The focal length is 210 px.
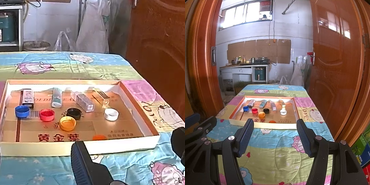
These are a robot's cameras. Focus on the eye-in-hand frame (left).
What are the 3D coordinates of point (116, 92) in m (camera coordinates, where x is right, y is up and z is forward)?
(0.066, 0.000, 0.557)

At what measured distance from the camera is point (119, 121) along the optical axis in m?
0.447

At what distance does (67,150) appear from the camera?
0.331m

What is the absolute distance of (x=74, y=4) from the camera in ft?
7.083

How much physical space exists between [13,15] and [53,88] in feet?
4.916

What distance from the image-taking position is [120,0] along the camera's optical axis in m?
1.829

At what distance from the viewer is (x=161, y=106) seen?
21.27 inches

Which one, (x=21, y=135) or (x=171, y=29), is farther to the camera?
(x=171, y=29)

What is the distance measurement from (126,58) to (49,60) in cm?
75.3

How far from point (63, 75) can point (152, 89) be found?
0.923ft

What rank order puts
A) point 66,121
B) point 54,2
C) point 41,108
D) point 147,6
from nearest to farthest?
1. point 66,121
2. point 41,108
3. point 147,6
4. point 54,2

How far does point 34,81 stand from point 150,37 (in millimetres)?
774

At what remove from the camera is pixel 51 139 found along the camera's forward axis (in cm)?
36.4

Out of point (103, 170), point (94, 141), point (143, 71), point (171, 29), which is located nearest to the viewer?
point (103, 170)

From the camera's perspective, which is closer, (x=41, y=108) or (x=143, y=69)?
(x=41, y=108)

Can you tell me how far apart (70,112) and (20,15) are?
153.4 cm

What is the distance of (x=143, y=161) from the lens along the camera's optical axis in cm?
35.2

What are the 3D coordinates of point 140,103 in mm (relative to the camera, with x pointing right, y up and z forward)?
(130, -29, 539)

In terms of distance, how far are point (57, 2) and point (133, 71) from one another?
5.605ft

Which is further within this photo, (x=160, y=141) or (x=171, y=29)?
(x=171, y=29)

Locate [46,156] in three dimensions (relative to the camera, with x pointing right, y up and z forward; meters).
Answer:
(-0.073, -0.108, 0.328)

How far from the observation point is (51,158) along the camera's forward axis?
32.7 cm

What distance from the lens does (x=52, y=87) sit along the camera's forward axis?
1.697ft
